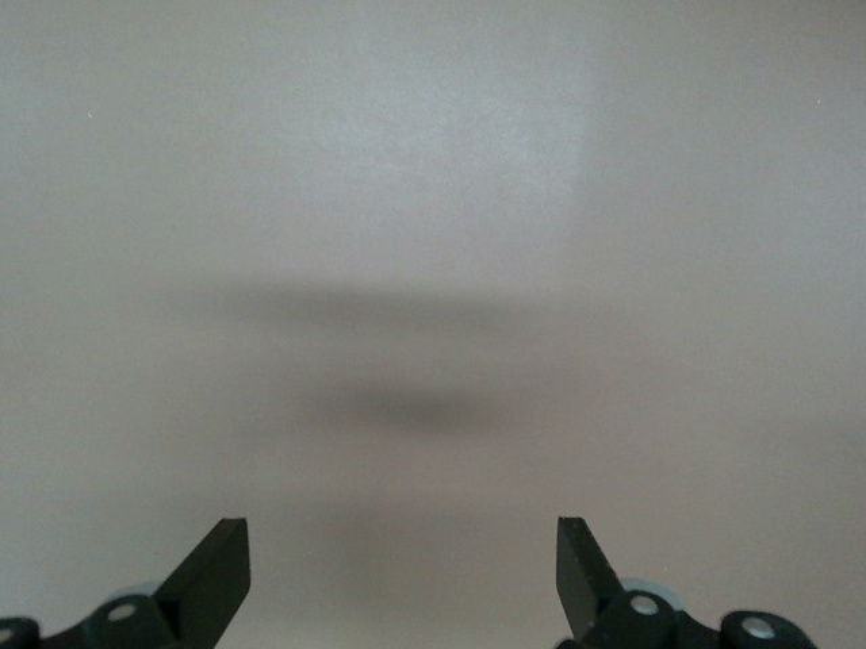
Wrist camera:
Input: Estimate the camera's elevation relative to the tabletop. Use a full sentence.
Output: The lens's height over the tabletop is 43.3 centimeters.
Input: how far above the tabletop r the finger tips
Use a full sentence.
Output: To bring its tips level with the tabletop, the hand must descend 28.6 centimeters.
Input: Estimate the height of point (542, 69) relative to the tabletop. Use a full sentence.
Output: Point (542, 69) is 0.0 centimeters above the tabletop.
